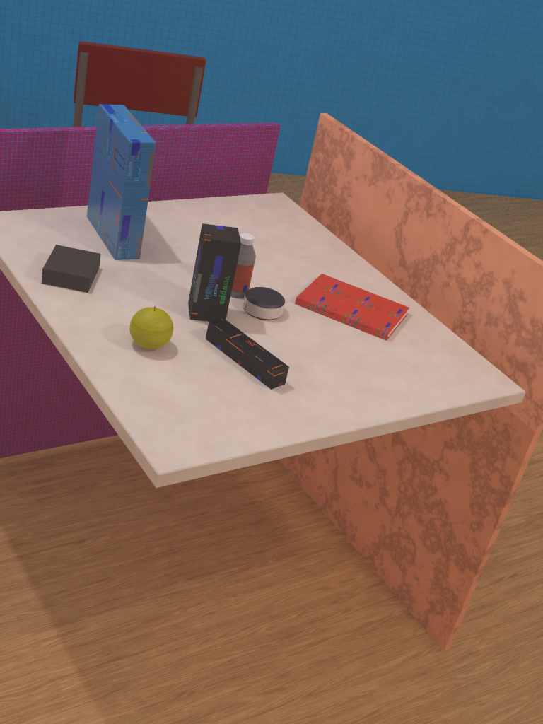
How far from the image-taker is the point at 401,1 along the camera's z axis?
4620 mm

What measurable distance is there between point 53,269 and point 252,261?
1.334 ft

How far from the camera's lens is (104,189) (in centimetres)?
222.6

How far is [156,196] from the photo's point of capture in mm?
2603

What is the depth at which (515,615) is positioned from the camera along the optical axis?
268.7cm

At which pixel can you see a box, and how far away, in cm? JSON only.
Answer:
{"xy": [120, 181], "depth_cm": 212.9}

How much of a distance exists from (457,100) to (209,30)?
4.188 feet

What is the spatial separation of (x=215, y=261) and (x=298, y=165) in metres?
3.084

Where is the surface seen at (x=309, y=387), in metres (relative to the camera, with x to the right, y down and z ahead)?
(0.072, 0.049, 1.931)

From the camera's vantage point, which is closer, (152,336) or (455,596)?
(152,336)

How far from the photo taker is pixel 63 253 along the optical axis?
6.922ft

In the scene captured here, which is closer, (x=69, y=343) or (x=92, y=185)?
(x=69, y=343)

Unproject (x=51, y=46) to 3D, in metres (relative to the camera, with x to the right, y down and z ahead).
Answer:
(-0.947, -1.362, 4.400)

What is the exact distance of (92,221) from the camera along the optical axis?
91.30 inches

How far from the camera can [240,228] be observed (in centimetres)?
246.6

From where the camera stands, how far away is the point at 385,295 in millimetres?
2314

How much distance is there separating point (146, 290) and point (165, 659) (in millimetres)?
859
